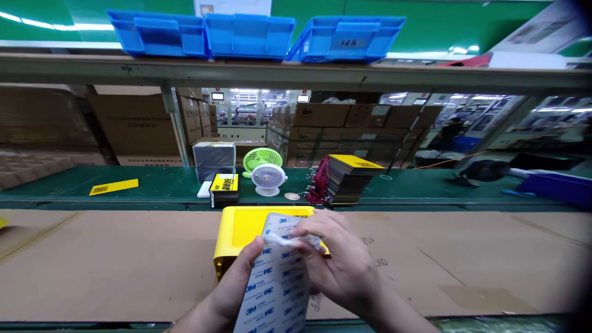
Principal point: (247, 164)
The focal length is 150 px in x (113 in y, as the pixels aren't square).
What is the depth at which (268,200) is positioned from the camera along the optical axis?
0.65 metres

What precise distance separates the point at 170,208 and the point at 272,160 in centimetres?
57.0

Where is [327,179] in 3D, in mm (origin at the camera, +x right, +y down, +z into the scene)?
(340, 84, 623)

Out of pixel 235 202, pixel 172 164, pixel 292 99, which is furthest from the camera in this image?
pixel 292 99

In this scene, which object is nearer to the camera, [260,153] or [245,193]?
[245,193]

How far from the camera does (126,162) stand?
1142mm

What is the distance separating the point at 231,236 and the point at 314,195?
51.7 cm

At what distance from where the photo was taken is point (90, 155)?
1087mm

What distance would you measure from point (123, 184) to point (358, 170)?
109.3 centimetres

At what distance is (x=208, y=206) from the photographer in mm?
608

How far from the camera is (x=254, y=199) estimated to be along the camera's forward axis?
65.5cm

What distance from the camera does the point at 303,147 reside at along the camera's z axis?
1.06 m

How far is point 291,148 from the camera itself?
1085 mm

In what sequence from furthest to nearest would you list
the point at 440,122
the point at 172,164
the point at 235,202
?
the point at 440,122 → the point at 172,164 → the point at 235,202

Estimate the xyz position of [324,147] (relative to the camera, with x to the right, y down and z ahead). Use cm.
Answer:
(55.9, -16.8, 107.1)

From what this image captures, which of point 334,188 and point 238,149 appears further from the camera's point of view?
point 238,149

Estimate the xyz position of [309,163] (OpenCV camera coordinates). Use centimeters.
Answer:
(48.3, -2.2, 114.8)

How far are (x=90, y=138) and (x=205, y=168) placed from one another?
0.93m

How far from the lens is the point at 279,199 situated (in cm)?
65.2

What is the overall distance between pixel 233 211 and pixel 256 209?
2.25 inches

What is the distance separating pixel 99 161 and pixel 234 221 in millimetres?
1387

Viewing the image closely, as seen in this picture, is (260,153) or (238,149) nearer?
(260,153)

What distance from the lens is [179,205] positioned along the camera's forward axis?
2.034 feet
